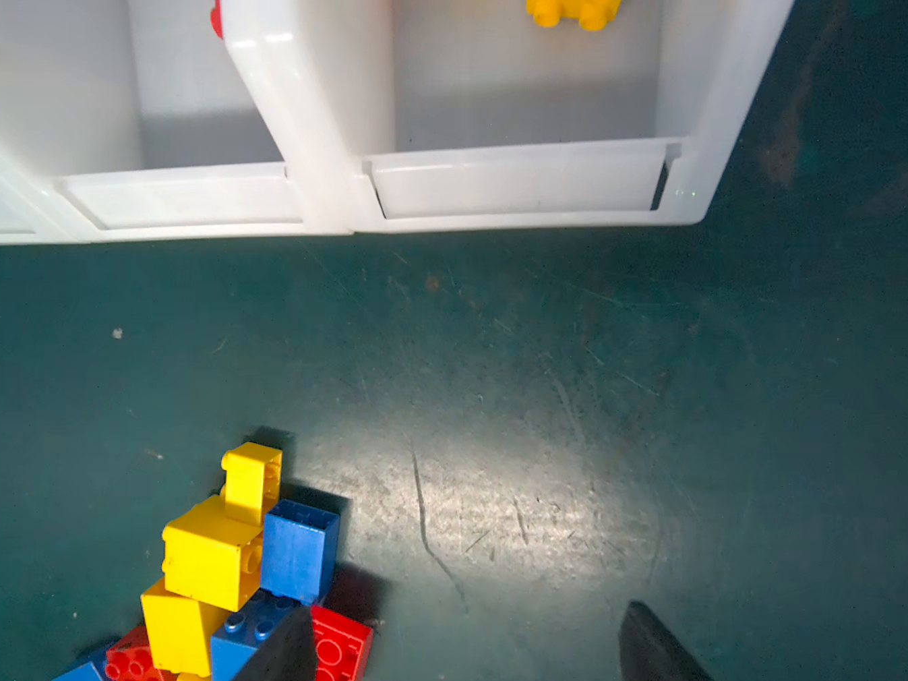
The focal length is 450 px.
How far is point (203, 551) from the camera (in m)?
0.205
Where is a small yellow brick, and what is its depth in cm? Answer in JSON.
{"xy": [254, 464], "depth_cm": 21.1}
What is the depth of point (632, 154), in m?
0.133
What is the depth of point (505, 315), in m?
0.191
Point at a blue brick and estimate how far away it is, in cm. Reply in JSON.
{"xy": [299, 551], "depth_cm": 21.4}
